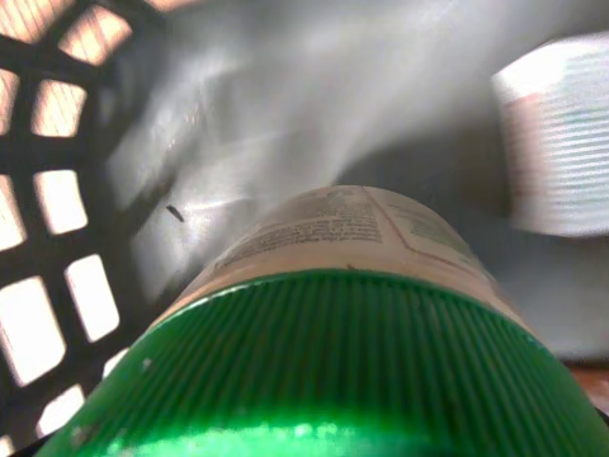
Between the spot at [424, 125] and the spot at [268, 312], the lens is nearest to the spot at [268, 312].
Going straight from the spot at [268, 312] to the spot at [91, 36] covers 10.5 cm.
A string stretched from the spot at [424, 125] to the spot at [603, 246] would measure 7.4 cm.
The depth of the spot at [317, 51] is 13.4 cm.
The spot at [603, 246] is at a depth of 13.1 cm.
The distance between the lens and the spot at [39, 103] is 12.1 cm.
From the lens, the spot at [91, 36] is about 12.1 cm away.
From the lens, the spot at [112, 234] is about 14.7 cm away.
